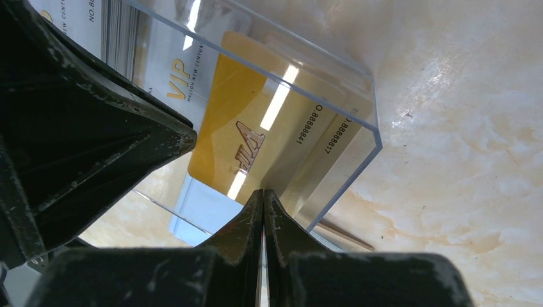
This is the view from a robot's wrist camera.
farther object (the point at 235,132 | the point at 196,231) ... the point at 196,231
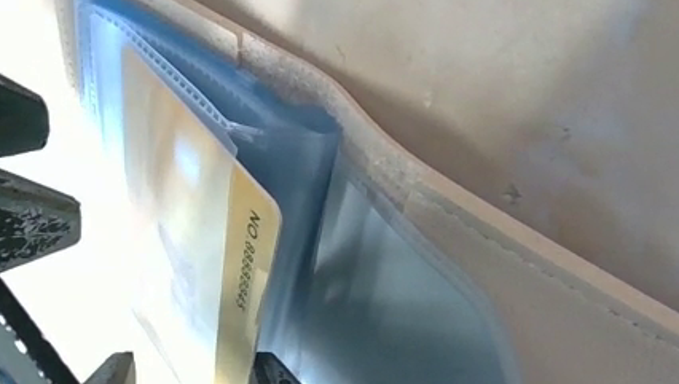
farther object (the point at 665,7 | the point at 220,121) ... the point at 220,121
